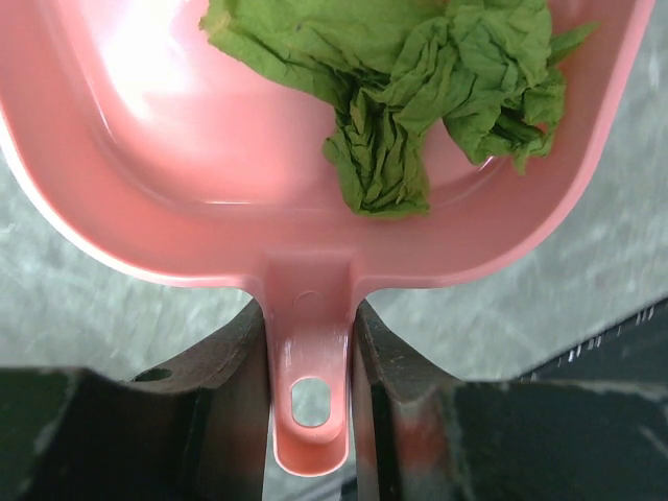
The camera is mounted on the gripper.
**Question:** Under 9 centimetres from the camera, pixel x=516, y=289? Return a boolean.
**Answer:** False

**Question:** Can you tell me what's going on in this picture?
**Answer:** A dark gripper is holding a pink plastic spoon-like scoop by its handle, with crumpled green paper or cloth-like material in its bowl, above a grey surface.

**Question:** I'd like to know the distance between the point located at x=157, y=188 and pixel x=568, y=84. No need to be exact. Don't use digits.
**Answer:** Twelve centimetres

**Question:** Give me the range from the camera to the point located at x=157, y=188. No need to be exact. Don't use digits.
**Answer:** Thirteen centimetres

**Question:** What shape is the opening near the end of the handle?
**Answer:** A rounded oval

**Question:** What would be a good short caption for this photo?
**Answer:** Gripper holding a scoop of crumpled green material

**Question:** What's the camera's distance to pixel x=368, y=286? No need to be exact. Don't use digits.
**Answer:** Eleven centimetres

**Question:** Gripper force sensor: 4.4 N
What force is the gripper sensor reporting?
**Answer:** 4.4 N

